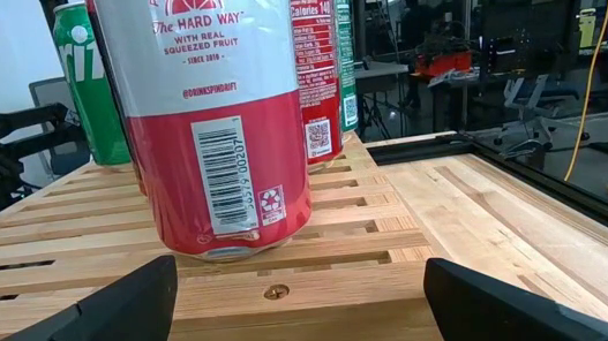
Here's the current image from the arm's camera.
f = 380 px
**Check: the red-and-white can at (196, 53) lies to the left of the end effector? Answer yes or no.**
Yes.

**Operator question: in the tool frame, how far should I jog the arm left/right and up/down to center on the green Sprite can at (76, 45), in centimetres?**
Move the gripper 15.1cm to the left and 7.1cm up.

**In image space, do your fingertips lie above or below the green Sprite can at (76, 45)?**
In the image, the fingertips are below the green Sprite can at (76, 45).

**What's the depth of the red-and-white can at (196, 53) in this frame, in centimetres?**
I'd say 11.3cm.

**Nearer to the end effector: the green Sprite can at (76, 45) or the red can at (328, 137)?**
Nearer: the red can

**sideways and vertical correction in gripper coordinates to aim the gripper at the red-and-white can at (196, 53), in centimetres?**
Go 3.4cm to the left and 6.0cm up.

